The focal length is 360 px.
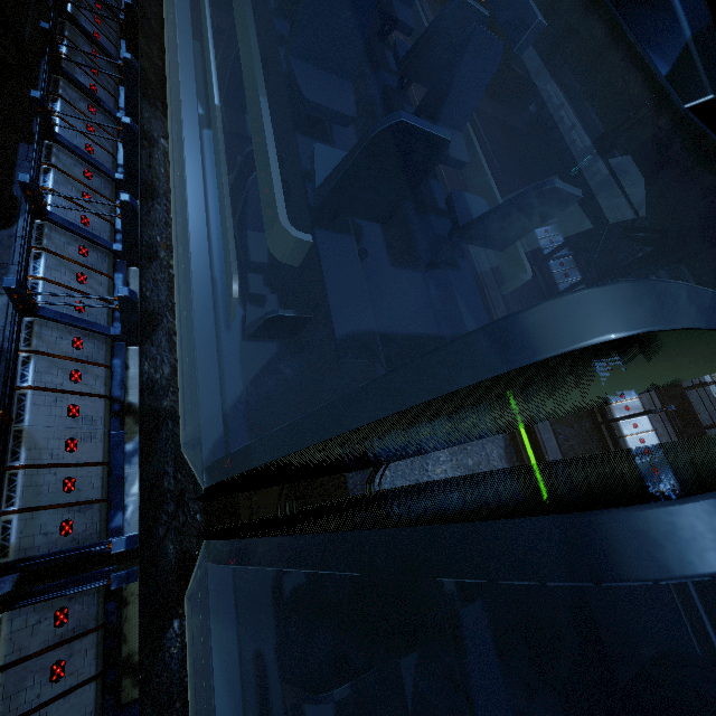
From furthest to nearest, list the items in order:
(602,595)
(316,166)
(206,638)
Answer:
(602,595) > (206,638) > (316,166)

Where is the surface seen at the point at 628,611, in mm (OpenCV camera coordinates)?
(4684, 4393, 6207)

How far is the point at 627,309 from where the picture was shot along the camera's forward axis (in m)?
0.79

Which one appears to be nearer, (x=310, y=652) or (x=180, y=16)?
(x=310, y=652)

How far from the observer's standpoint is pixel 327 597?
3.32m

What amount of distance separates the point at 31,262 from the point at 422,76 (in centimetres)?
441

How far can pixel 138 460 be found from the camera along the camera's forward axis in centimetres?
413

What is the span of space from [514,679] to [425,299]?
99.6 inches

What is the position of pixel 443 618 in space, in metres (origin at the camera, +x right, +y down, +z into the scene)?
(0.48, 1.45, 2.00)

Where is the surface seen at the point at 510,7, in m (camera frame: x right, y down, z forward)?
(1.35, -3.10, 3.16)

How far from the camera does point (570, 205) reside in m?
2.48

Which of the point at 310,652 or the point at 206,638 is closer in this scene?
the point at 206,638

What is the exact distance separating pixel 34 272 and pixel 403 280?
3848mm

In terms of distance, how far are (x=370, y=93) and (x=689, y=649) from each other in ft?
29.1

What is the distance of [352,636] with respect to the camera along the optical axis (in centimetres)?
330

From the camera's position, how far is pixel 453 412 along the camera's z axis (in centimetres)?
136

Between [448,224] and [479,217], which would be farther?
[448,224]

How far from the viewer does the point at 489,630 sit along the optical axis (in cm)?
210

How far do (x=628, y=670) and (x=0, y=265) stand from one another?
1135cm

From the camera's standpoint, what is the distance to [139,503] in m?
4.01

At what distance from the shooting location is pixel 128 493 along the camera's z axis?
13.0ft

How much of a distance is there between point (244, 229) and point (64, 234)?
2107 mm

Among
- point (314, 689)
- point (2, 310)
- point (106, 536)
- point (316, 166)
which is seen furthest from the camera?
point (2, 310)
